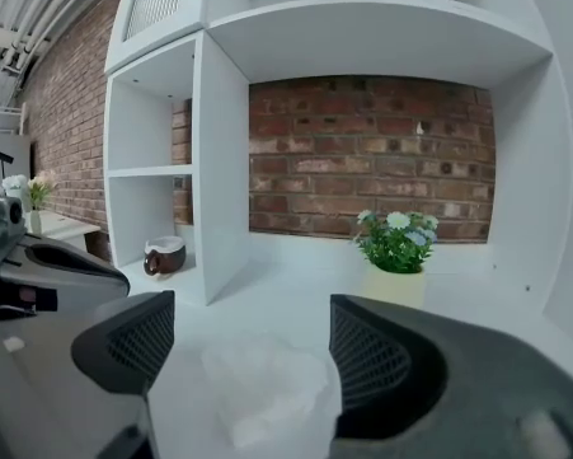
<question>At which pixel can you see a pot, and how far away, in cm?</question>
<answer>397,284, 33.6 cm</answer>
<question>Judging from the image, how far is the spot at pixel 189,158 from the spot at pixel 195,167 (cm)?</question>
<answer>40.3 cm</answer>
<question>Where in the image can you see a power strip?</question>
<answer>Not found</answer>
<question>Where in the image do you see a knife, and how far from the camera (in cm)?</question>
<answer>Not visible</answer>
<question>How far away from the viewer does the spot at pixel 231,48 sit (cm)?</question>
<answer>27.1 cm</answer>
